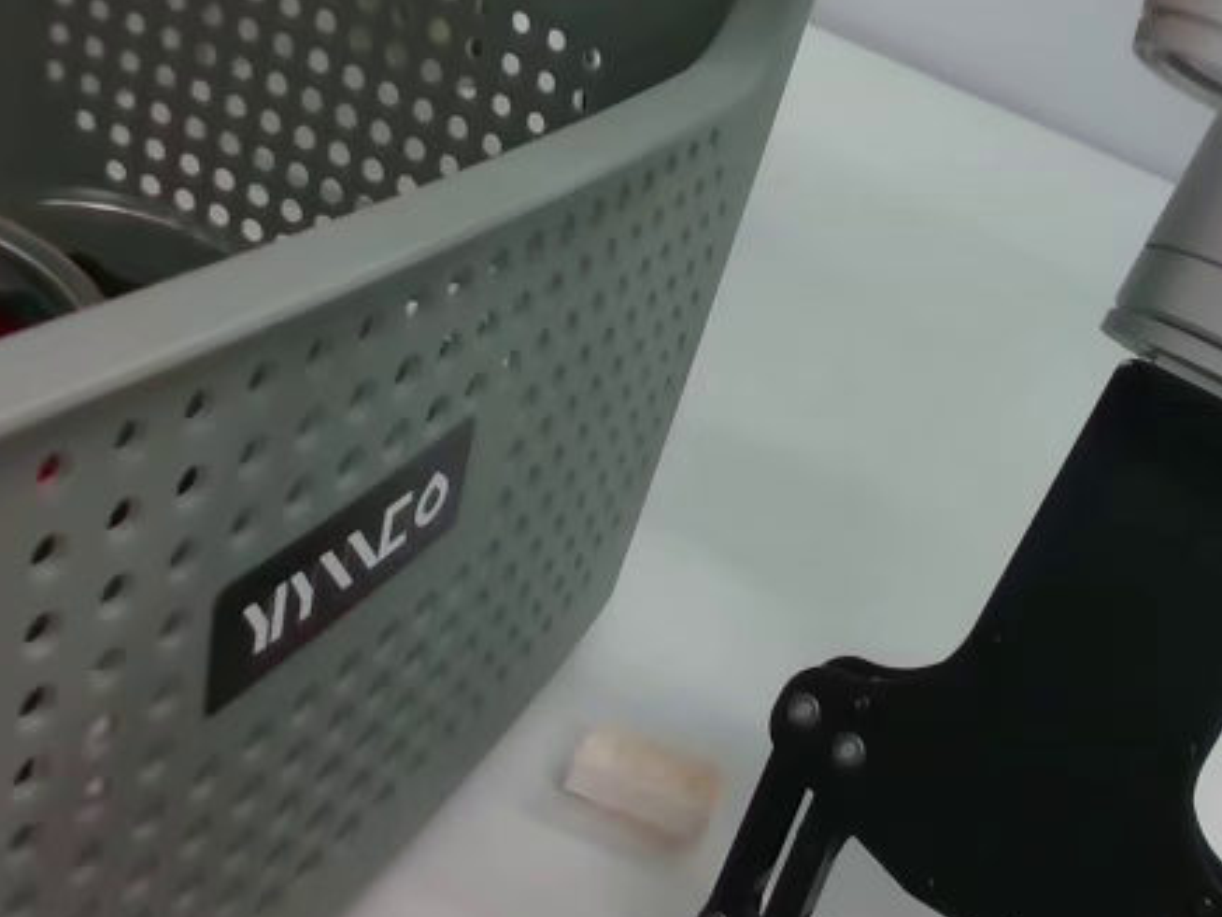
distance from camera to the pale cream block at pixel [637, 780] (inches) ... 14
